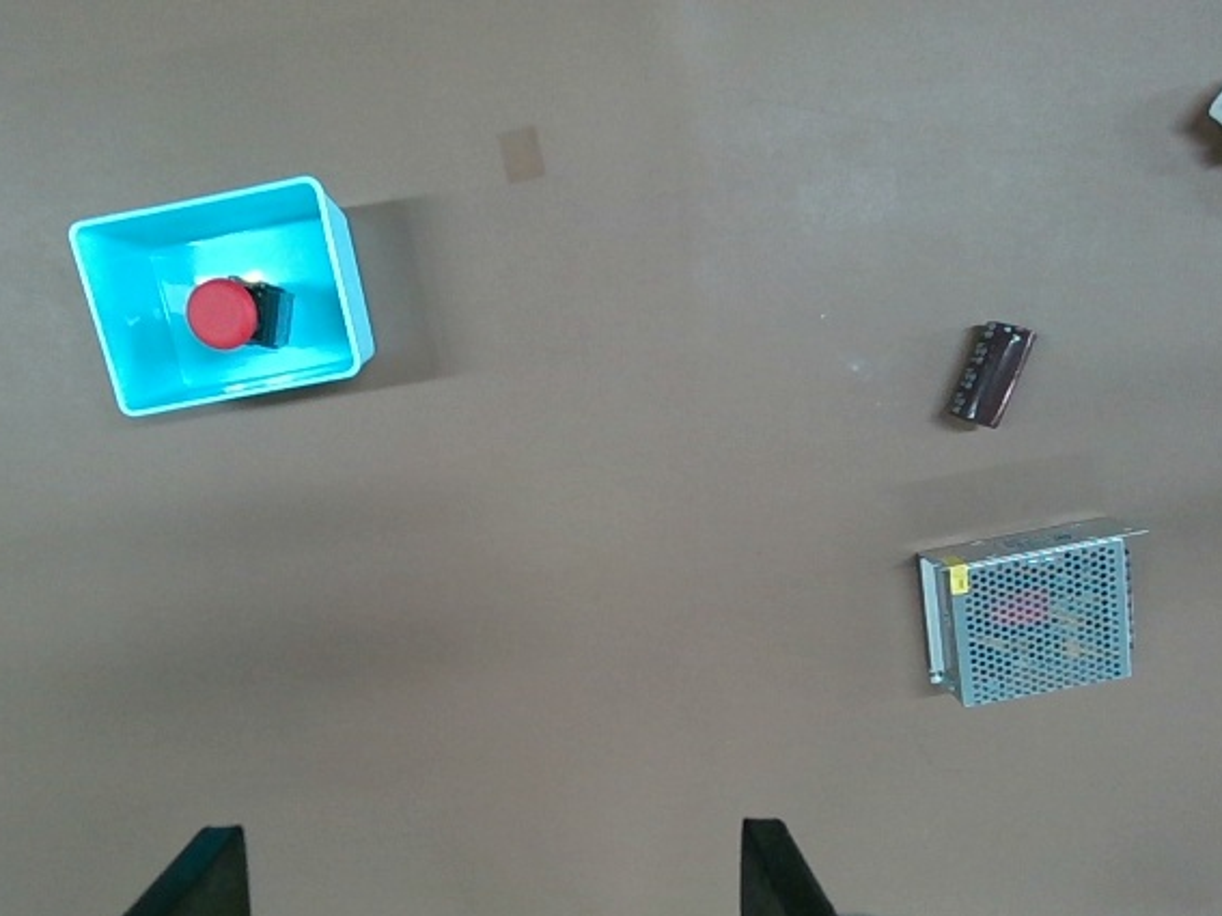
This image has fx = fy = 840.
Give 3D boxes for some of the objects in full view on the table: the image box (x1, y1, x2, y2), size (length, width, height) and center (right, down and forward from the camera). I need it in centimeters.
1. metal power supply: [918, 517, 1142, 707]; [12.6, 10.5, 3.5]; [27.3, 10.0, 56.2] cm

